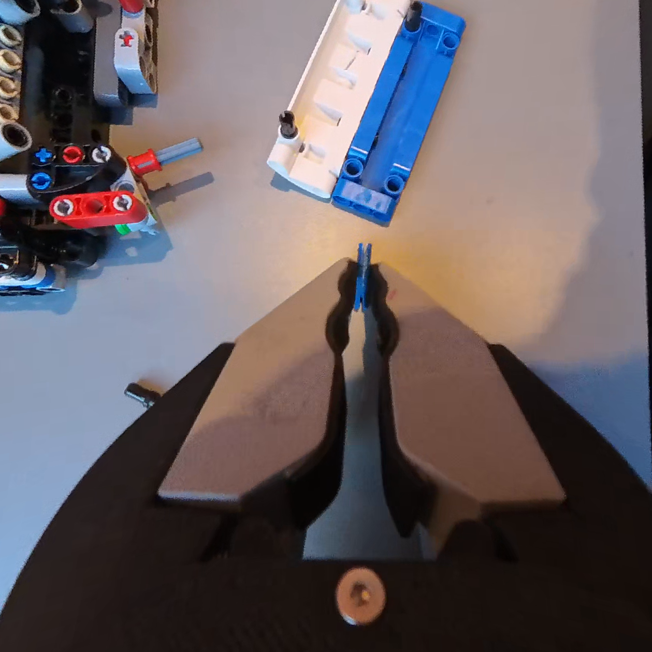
**Question:** So how far away from us is the spot at (x=618, y=448) in this picture, in centimetres?
**Answer:** The camera sees the spot at (x=618, y=448) at a depth of 14.8 centimetres.

**Question:** distance from camera to the spot at (x=643, y=475), in centimetres?
**Answer:** The spot at (x=643, y=475) appears at a camera distance of 14.6 centimetres.

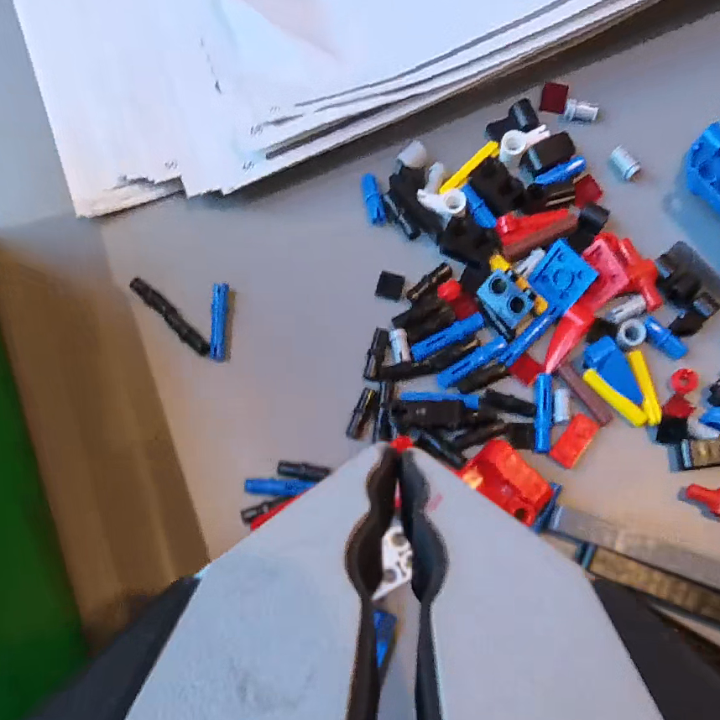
**Question:** So how far away from us is the spot at (x=133, y=41) in this picture, in centimetres?
**Answer:** The camera sees the spot at (x=133, y=41) at a depth of 25.4 centimetres.

**Question:** distance from camera to the spot at (x=70, y=106), in centimetres?
**Answer:** The spot at (x=70, y=106) appears at a camera distance of 25.4 centimetres.

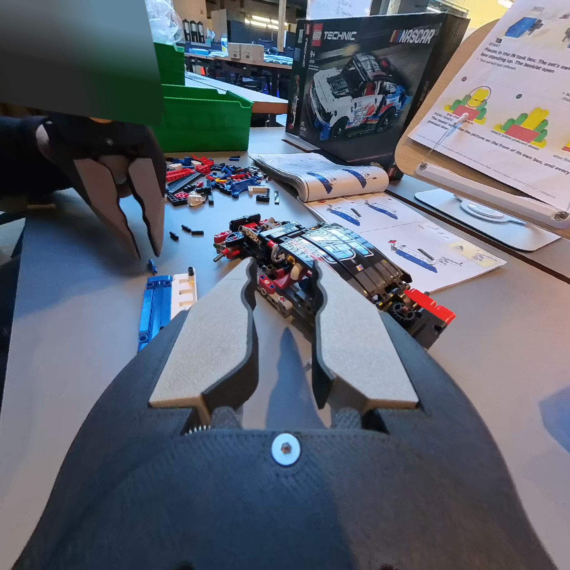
**Question:** So how far away from us is the spot at (x=433, y=30) in this picture, in centimetres?
**Answer:** The camera sees the spot at (x=433, y=30) at a depth of 40.0 centimetres.

**Question:** distance from camera to the spot at (x=203, y=272), in centimetres?
**Answer:** The spot at (x=203, y=272) appears at a camera distance of 27.0 centimetres.

